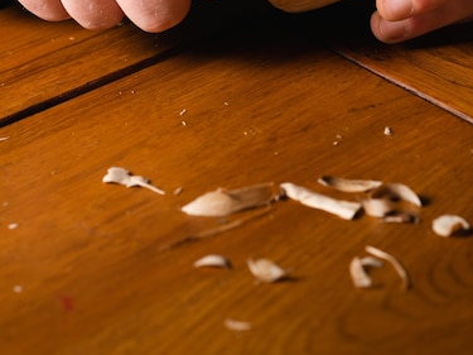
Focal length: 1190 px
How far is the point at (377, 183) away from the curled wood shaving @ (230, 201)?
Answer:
6.2 centimeters.
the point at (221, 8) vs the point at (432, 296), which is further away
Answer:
The point at (221, 8).
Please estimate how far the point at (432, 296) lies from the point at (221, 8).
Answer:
25.7 centimeters.
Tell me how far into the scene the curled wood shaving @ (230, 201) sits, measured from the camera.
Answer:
48.4 centimeters.
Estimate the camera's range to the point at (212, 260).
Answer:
45.7 centimeters.
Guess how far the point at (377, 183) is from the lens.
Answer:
49.1 centimeters.
